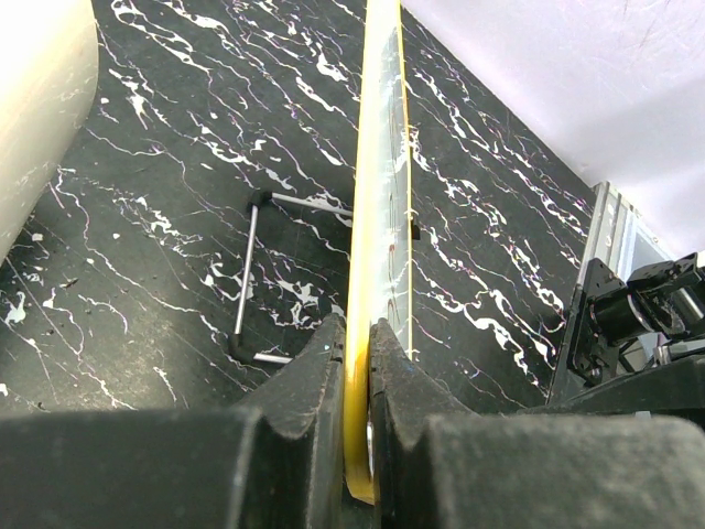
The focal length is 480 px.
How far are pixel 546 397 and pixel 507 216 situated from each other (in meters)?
0.228

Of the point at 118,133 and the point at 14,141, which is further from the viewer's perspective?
the point at 118,133

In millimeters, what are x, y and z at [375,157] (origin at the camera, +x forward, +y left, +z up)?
(157, -8, 35)

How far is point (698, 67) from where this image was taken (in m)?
0.614

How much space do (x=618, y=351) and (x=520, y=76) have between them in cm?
42.8

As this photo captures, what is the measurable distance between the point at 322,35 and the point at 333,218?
0.258 meters

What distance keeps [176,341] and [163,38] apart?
29.7 cm

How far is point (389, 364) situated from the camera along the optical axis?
0.098 metres

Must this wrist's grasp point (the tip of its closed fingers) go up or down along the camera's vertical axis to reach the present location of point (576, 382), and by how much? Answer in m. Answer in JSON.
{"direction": "down", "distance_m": 0.116}

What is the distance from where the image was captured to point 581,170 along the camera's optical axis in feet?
2.560

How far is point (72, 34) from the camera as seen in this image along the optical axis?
20.4 centimetres

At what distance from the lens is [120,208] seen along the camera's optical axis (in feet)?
1.191

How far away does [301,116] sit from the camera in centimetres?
50.0

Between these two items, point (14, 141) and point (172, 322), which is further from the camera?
point (172, 322)

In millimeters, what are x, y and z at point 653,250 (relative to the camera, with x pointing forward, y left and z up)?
(767, -497, 23)

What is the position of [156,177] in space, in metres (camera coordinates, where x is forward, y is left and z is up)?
(0.389, 0.158, 0.070)

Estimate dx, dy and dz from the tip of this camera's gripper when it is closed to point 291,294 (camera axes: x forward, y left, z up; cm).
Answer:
(25.5, 5.3, -0.6)

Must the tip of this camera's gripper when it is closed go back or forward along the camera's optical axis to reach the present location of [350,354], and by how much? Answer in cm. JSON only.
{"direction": "back", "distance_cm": 2.9}

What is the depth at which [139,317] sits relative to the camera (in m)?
0.336

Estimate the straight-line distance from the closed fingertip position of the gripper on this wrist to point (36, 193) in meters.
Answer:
0.193

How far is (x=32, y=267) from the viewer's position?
0.317 m

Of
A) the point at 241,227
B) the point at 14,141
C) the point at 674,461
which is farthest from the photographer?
the point at 241,227

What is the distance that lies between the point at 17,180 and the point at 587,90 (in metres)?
0.728

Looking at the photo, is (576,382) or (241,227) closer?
(241,227)

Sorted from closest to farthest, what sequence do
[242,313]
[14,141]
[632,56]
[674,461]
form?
[674,461] < [14,141] < [242,313] < [632,56]

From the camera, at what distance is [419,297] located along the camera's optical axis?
18.64 inches

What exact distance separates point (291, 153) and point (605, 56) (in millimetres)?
487
